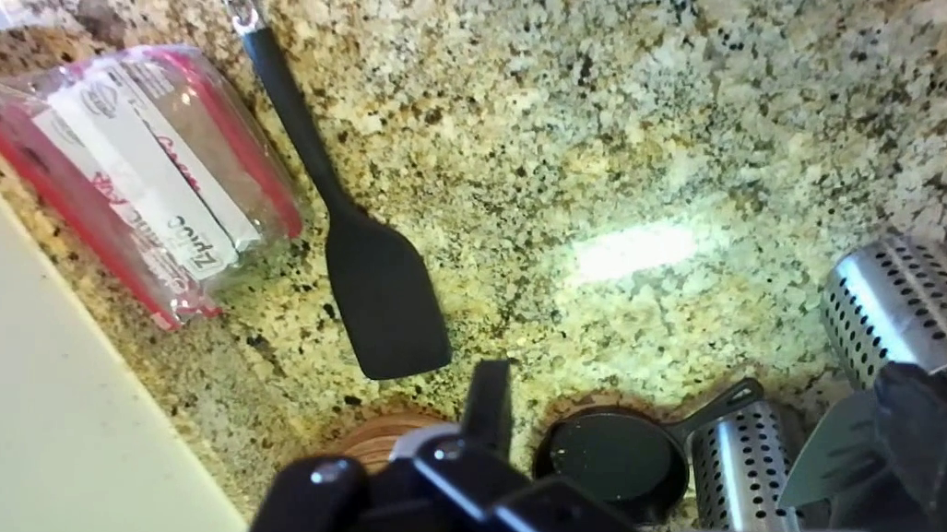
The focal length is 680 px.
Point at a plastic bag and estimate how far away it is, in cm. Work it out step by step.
Pixel: (125, 130)
Opposite edges: (70, 225), (225, 81)
Apparent size = sqrt((225 - 70)**2 + (225 - 81)**2) = 212 px
Real size ~ 16.1 cm
Depth = focal length * real size / apparent size = 680 * 16.1 / 212 = 51.6 cm
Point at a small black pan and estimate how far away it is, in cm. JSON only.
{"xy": [609, 448], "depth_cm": 70.1}
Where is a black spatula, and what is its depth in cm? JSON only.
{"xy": [384, 293], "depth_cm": 62.6}
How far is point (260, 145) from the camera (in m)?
0.555
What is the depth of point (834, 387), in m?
0.654
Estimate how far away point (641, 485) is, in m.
0.722
